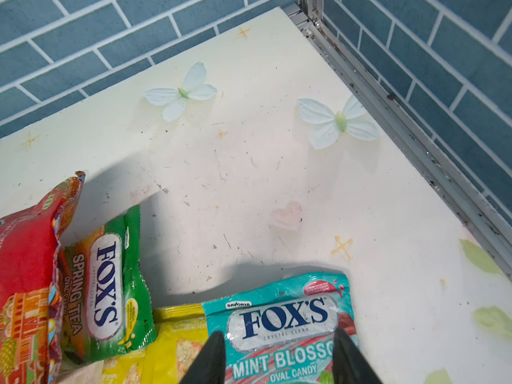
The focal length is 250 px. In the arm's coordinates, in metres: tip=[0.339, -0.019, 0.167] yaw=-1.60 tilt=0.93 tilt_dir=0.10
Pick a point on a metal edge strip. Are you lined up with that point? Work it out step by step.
Metal edge strip: at (448, 184)
Where the gripper would land if lowered straight down: (296, 333)
Gap right in the image ≈ 0.182 m
Gap up in the image ≈ 0.148 m
Image right, in the arm's axes = (cos(yaw), sin(yaw)) = (cos(-1.60), sin(-1.60)) = (-0.029, -1.000)
Image up, in the arm's axes = (-sin(yaw), cos(yaw)) = (1.000, -0.029)
Move = gap right × image right + gap up × image up = 0.182 × (-0.029, -1.000) + 0.148 × (1.000, -0.029) = (0.143, -0.186) m
Target = tip + move = (0.339, -0.019) + (0.143, -0.186) = (0.482, -0.205) m
Length of the move = √(0.143² + (-0.186)²) = 0.235 m
Lined up (within 0.02 m)? 0.235 ≥ 0.02, so no
